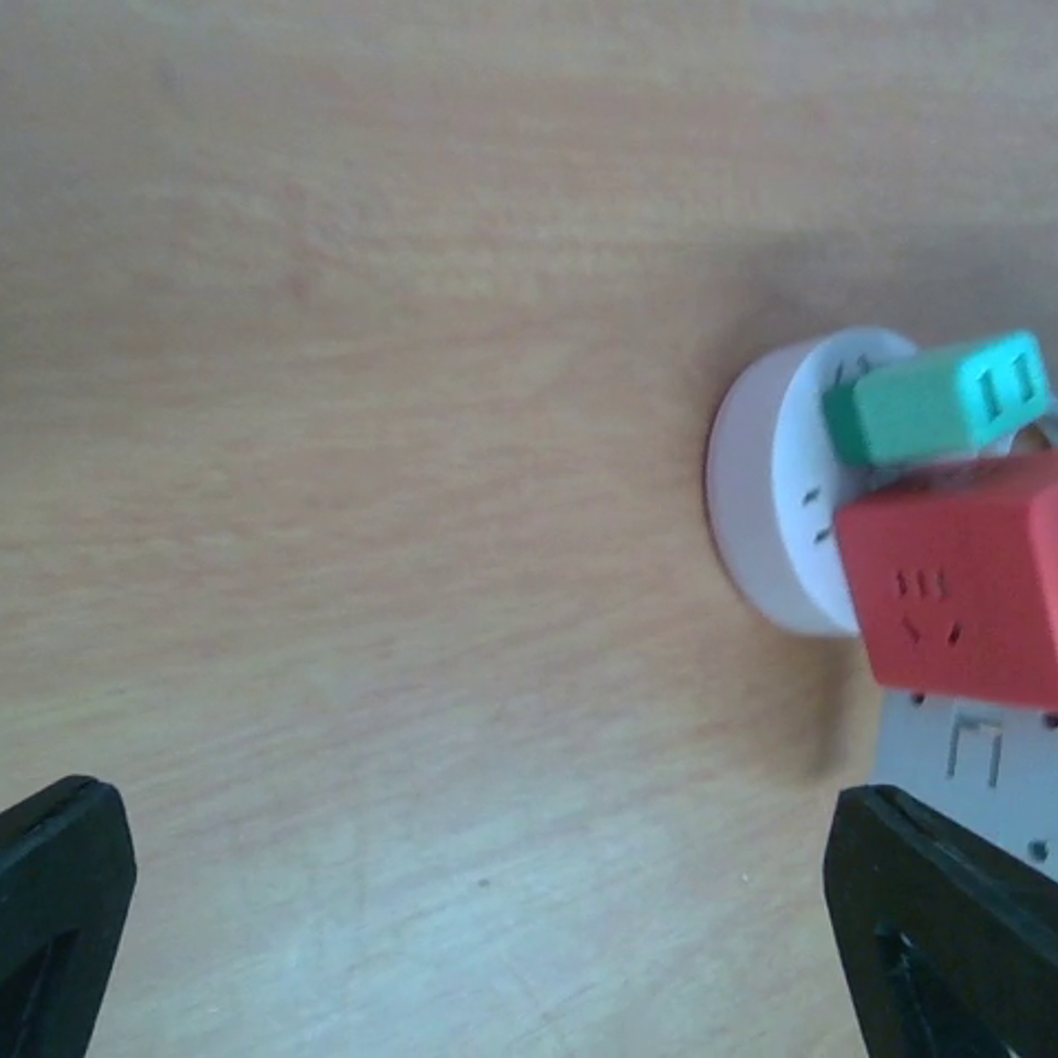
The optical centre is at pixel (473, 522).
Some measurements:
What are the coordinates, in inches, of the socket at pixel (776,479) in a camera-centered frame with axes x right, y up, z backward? 3.6, 0.5, -10.1
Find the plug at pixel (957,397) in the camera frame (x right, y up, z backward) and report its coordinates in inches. 5.1, 1.3, -9.1
